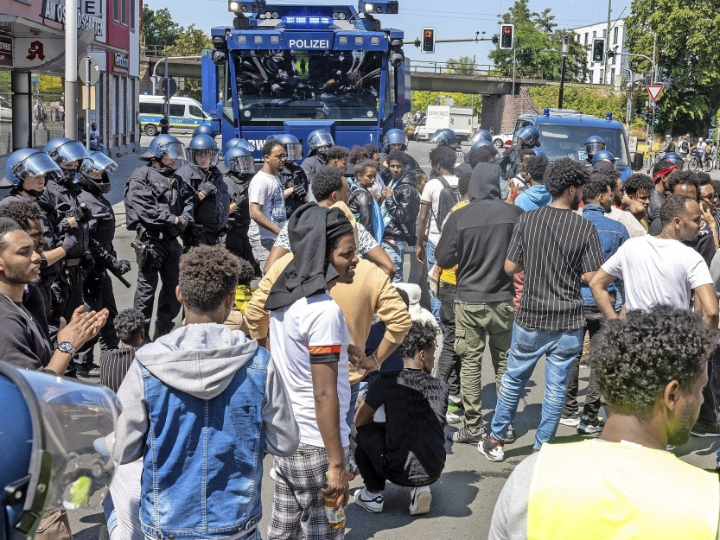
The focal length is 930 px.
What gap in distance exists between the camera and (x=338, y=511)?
379cm

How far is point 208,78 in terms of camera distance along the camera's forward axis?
16.3m

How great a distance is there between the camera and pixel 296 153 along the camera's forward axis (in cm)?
1279

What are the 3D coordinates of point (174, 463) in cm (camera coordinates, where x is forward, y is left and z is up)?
(298, 60, -63)

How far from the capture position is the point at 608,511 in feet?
6.74

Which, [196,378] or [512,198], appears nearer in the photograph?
[196,378]

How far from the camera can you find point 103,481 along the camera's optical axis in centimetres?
178

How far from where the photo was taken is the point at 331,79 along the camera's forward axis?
49.7ft

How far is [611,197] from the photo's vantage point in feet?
24.8

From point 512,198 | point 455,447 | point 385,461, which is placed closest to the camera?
point 385,461

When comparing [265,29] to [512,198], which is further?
[265,29]

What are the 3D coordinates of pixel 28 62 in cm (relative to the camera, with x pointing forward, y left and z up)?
(2394, 866, 543)

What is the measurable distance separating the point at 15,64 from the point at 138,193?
17578 millimetres

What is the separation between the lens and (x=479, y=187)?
738 cm

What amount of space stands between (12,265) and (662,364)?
9.04 feet

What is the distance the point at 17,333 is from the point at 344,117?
39.0 feet

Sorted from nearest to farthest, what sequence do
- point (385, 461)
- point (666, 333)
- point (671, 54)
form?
point (666, 333) → point (385, 461) → point (671, 54)

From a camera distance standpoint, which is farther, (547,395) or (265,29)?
(265,29)

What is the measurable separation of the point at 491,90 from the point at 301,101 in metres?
55.5

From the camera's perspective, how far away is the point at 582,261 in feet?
19.7

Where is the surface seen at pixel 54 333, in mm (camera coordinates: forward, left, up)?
(6574, 2183, -458)

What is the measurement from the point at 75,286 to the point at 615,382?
5.95 metres

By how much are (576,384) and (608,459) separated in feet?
17.1
